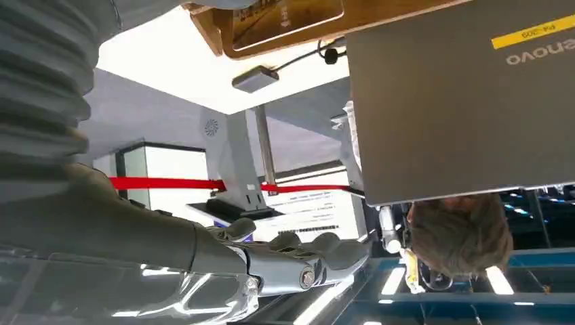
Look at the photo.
Point (x=512, y=111) lies at roughly 253 millimetres from the camera.
The z-distance from the camera to the card at pixel (x=285, y=17) is 137 millimetres.
The z-distance from the camera to point (x=442, y=46) is 295 millimetres.
Measured in 3D, the distance from the card at pixel (x=285, y=17) to point (x=512, y=111) is 230 millimetres.
Point (x=396, y=109) lies at roughly 298 millimetres from the camera.
